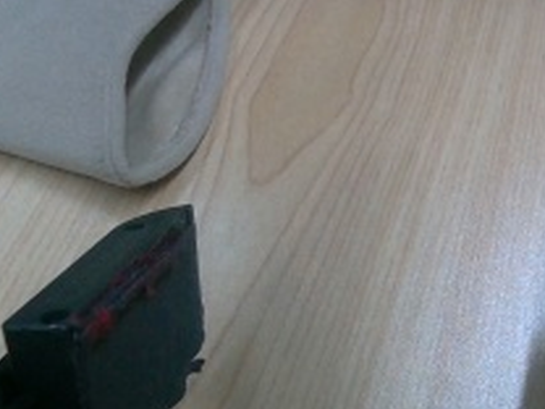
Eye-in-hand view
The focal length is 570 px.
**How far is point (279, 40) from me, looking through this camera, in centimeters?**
roughly 15.7 centimeters

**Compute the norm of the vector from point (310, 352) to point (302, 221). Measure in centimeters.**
roughly 3.0 centimeters

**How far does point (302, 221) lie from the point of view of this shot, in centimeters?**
roughly 12.6 centimeters

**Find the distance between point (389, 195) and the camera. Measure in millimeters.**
roughly 128 millimeters

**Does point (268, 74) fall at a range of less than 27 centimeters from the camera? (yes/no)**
yes

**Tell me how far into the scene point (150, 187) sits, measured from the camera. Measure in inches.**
roughly 5.3 inches

